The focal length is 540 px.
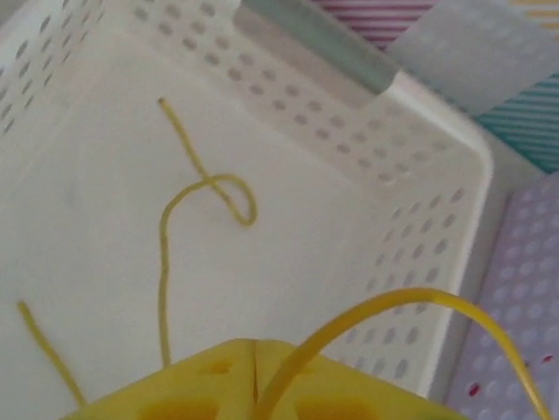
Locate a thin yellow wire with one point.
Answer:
(409, 297)

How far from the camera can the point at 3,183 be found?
0.794 ft

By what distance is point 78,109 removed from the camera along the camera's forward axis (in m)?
0.27

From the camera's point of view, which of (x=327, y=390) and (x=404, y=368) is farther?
(x=404, y=368)

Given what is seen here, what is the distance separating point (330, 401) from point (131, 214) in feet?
0.69

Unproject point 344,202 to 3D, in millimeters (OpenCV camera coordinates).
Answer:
(37, -5, 315)

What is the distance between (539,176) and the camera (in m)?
0.39

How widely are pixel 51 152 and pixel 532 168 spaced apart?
0.32 metres

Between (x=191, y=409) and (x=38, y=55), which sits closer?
(x=191, y=409)

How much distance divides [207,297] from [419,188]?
0.13 meters

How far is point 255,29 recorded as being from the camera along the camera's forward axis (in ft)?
0.82

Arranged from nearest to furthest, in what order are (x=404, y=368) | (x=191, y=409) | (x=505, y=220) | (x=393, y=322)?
(x=191, y=409), (x=404, y=368), (x=393, y=322), (x=505, y=220)

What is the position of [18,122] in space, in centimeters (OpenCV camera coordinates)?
(-12.2, -4.1, 24.0)

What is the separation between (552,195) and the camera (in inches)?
13.03

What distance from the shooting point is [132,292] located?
0.844 ft

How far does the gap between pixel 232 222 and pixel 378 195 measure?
9.1 cm

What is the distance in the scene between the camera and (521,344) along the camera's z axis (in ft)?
0.94

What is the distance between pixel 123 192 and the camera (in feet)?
0.87
